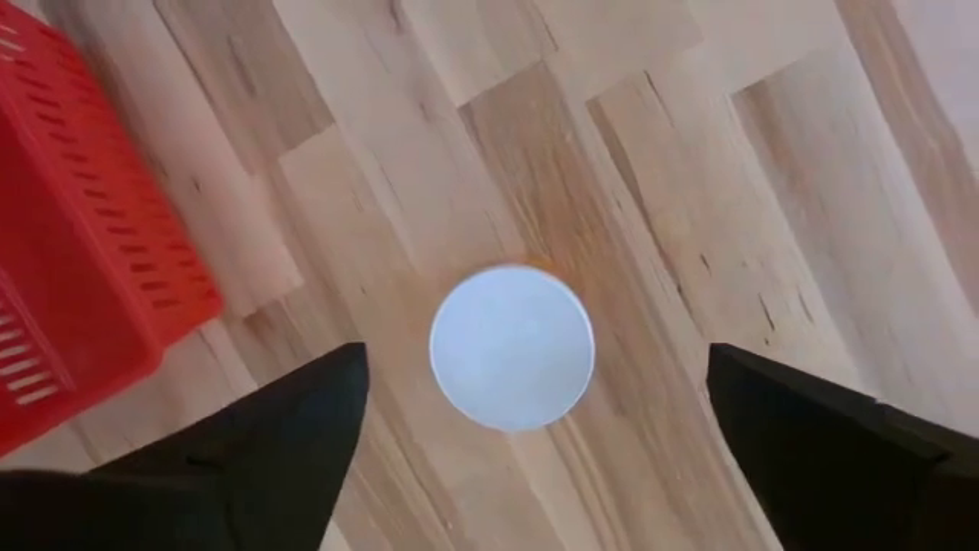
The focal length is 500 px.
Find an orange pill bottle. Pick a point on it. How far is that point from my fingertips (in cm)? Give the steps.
Where the fingertips would meet: at (545, 361), depth ≈ 10.9 cm
Orange pill bottle: at (513, 348), depth ≈ 13.2 cm
Ahead = object depth − fingertip depth = 13.2 − 10.9 = 2.3 cm
Right of the fingertips ≈ -0.6 cm
Down from the fingertips ≈ 0.0 cm
Distance = √(ahead² + right² + down²) = √(2.3² + (-0.6)² + 0.0²) = 2.4 cm
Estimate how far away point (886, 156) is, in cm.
17.6
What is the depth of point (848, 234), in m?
0.18
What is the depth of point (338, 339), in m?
0.21
